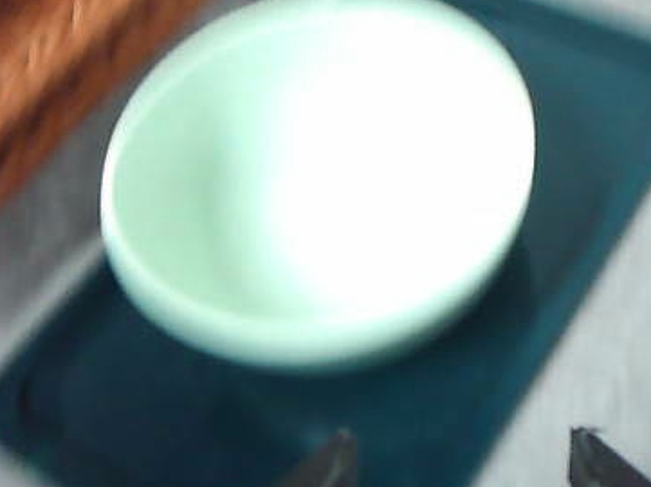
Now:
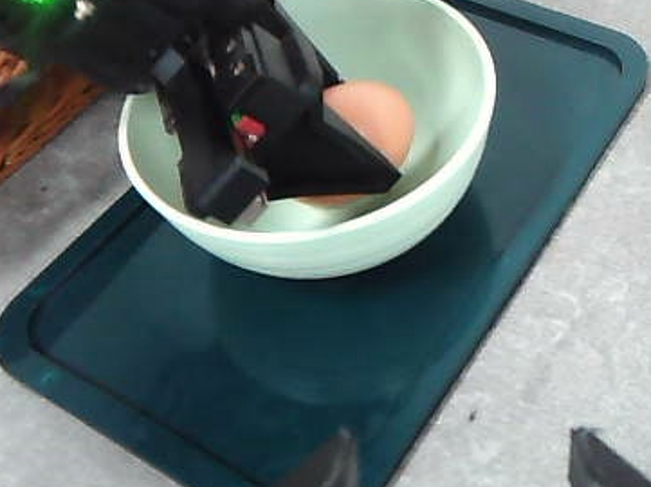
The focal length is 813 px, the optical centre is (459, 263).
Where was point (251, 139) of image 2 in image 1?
moved
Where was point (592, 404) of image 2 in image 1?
hidden
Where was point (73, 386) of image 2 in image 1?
[70, 465]
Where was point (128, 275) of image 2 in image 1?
[127, 328]
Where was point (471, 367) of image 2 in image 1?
[505, 440]
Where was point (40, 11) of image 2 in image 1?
moved
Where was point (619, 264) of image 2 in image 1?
out of view
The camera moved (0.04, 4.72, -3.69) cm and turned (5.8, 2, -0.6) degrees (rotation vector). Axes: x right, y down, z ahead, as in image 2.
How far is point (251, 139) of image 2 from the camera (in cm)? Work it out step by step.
In image 1: it moved, so can't triangulate
Depth ≈ 24.9 cm
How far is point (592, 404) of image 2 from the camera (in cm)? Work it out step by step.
In image 1: hidden, so can't triangulate
Depth ≈ 28.6 cm
